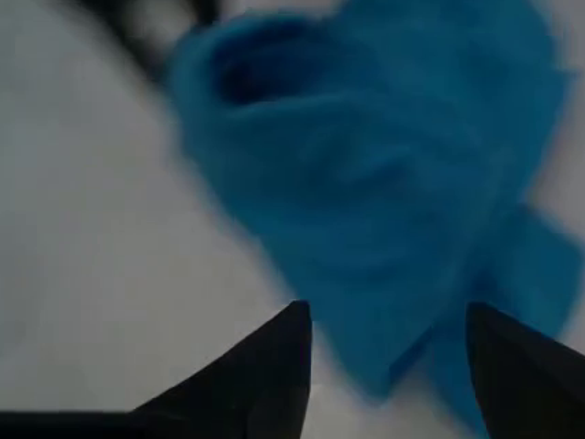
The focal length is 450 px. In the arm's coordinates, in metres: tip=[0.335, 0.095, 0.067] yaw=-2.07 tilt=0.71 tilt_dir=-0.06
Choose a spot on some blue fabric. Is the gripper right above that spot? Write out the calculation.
Blue fabric: pixel (385, 205)
Spot straight below the gripper: (435, 334)
Error right in the image ≈ -0.017 m
Error up in the image ≈ 0.051 m
Image right, in the arm's axes = (cos(yaw), sin(yaw)) = (cos(-2.07), sin(-2.07)) = (-0.479, -0.878)
Image up, in the arm's axes = (-sin(yaw), cos(yaw)) = (0.878, -0.479)
Move = error right · image right + error up · image up = -0.017 · (-0.479, -0.878) + 0.051 · (0.878, -0.479) = (0.053, -0.010) m
New position = tip + move = (0.335, 0.095) + (0.053, -0.010) = (0.388, 0.085) m
Length of the move = √(0.053² + (-0.010)²) = 0.054 m
Lined up (within 0.02 m)? 0.054 ≥ 0.02, so no
